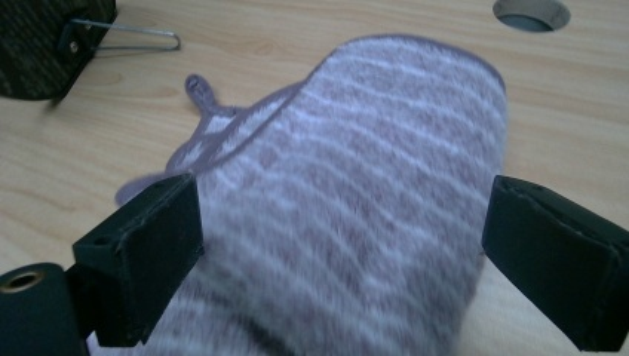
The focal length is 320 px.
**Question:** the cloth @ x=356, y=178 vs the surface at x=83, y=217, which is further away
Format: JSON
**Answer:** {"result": "surface at x=83, y=217"}

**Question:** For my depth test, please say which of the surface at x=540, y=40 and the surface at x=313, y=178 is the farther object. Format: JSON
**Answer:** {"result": "surface at x=540, y=40"}

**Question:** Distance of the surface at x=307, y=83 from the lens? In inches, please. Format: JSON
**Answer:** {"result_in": 6.5}

